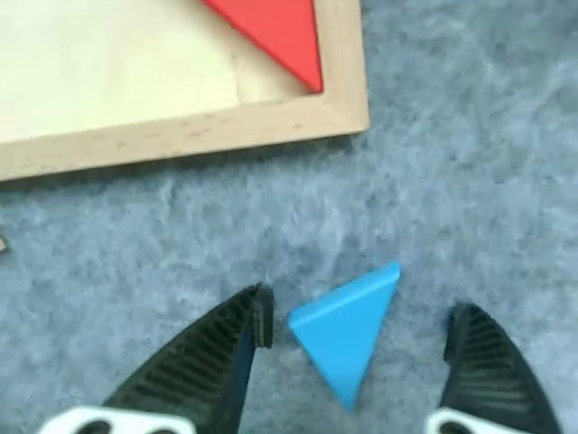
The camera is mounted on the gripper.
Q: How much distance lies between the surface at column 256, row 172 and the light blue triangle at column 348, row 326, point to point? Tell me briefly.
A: 0.048 meters or so.
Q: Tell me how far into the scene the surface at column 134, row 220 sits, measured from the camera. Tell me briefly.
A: That's 0.116 meters.
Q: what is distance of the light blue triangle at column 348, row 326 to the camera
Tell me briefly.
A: Roughly 0.110 meters.
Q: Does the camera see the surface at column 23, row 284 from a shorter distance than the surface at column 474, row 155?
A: no
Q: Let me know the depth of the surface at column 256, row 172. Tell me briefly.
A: Maybe 0.108 meters.
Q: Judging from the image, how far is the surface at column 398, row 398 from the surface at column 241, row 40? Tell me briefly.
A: That's roughly 0.109 meters.
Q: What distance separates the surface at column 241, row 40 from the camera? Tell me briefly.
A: 0.096 meters from the camera.
